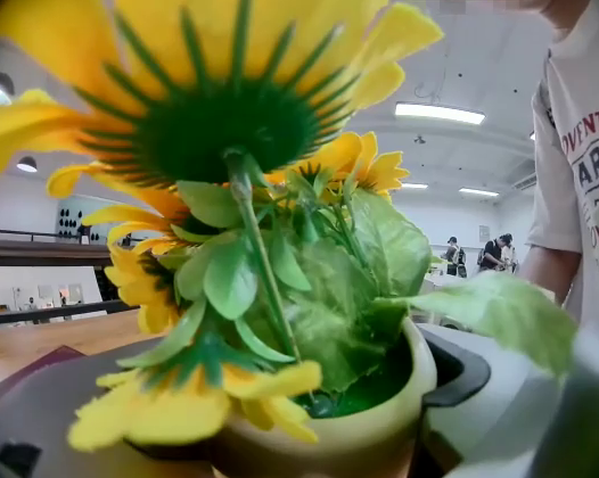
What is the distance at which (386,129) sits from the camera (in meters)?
2.624

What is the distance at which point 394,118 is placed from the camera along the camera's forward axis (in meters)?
2.343

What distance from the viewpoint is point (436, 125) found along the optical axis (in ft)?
6.876

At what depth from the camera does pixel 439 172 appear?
3248 millimetres

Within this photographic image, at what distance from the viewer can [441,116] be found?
143.9cm
